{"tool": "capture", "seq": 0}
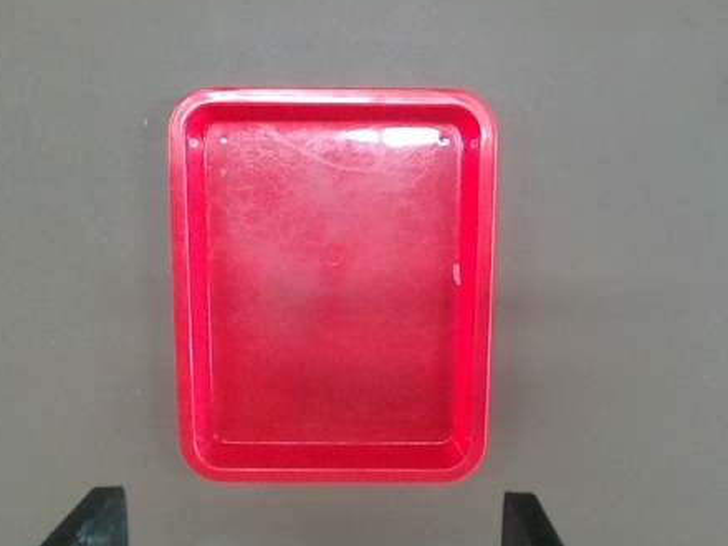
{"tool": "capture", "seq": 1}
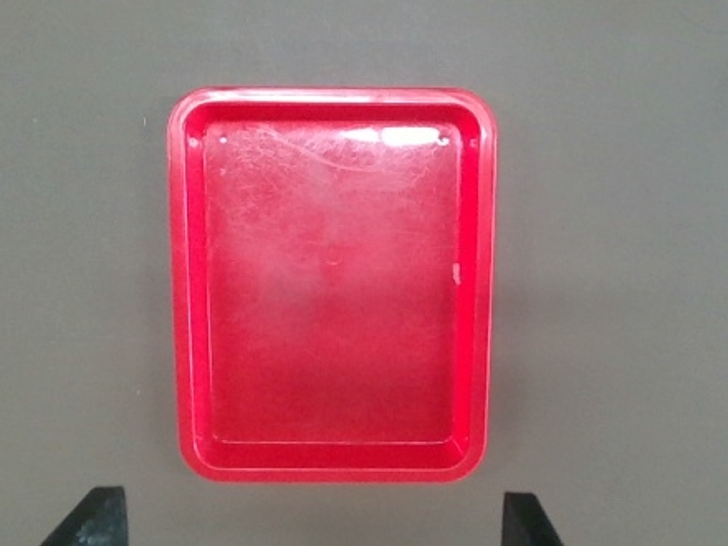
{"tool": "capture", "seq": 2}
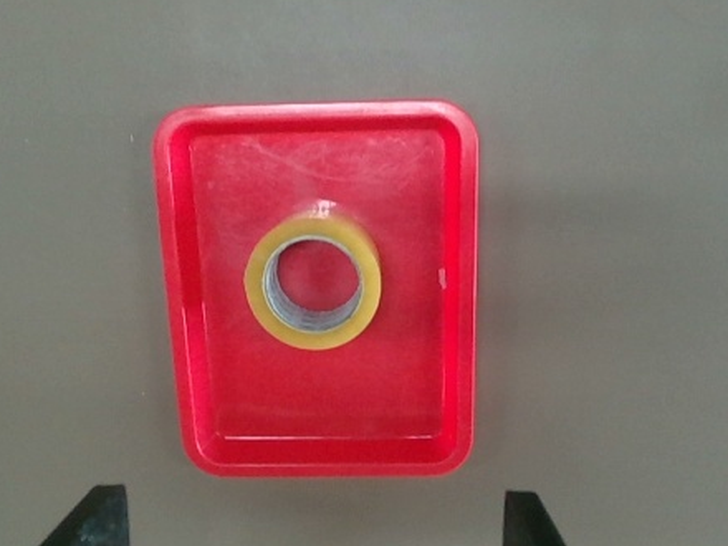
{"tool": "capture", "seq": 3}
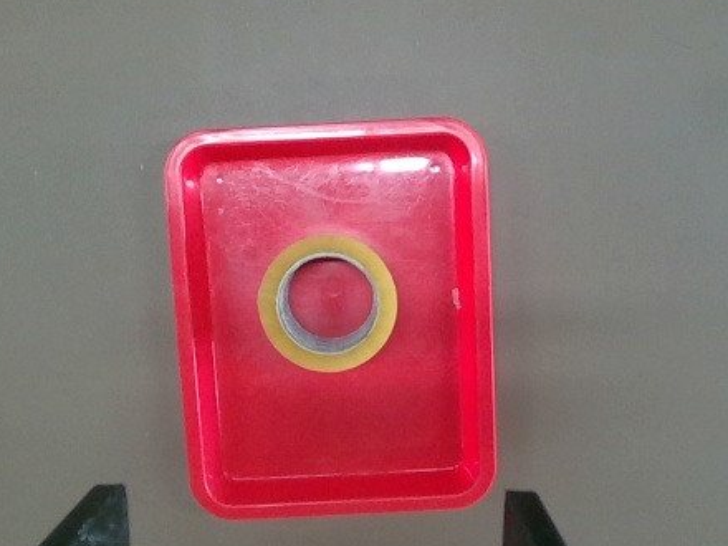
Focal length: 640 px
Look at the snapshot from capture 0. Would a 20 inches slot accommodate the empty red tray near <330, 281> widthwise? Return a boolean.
True
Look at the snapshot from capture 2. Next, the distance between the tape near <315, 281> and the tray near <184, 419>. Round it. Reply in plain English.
The estimated distance from the tray near <184, 419> to the tape near <315, 281> is 7 inches.
